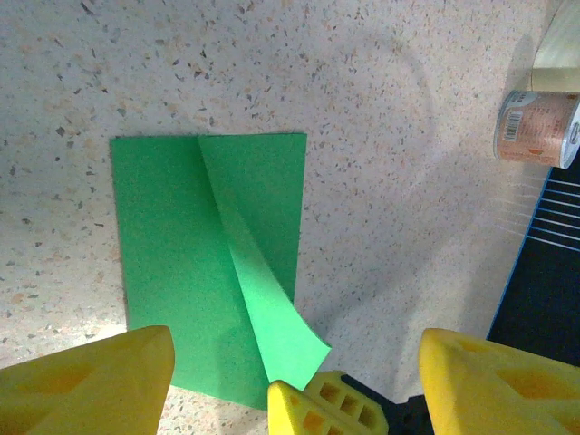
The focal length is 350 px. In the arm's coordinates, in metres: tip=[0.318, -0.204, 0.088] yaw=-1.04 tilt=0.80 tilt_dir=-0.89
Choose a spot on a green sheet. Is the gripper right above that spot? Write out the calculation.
Green sheet: at (210, 204)
Where the gripper would land: (164, 254)
Offset right in the picture: about 0.023 m
Offset up in the picture: about 0.017 m
Picture right, in the arm's axes = (cos(yaw), sin(yaw)) = (cos(-1.04), sin(-1.04)) = (0.506, -0.862)
Picture up, in the arm's axes = (-sin(yaw), cos(yaw)) = (0.862, 0.506)
Move = offset right * picture right + offset up * picture up = 0.023 * (0.506, -0.862) + 0.017 * (0.862, 0.506) = (0.026, -0.011) m
Goal = tip + move = (0.318, -0.204) + (0.026, -0.011) = (0.344, -0.215) m
Length of the move = sqrt(0.026^2 + (-0.011)^2) = 0.028 m
Lined up (within 0.02 m)? 0.028 >= 0.02, so no
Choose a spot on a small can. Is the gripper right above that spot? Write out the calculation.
Small can: at (538, 122)
Where the gripper would land: (164, 254)
Offset right in the picture: about 0.365 m
Offset up in the picture: about 0.029 m
Picture right, in the arm's axes = (cos(yaw), sin(yaw)) = (cos(-1.04), sin(-1.04)) = (0.506, -0.862)
Picture up, in the arm's axes = (-sin(yaw), cos(yaw)) = (0.862, 0.506)
Move = offset right * picture right + offset up * picture up = 0.365 * (0.506, -0.862) + 0.029 * (0.862, 0.506) = (0.210, -0.300) m
Goal = tip + move = (0.318, -0.204) + (0.210, -0.300) = (0.528, -0.504) m
Length of the move = sqrt(0.210^2 + (-0.300)^2) = 0.366 m
Lined up (within 0.02 m)? 0.366 >= 0.02, so no
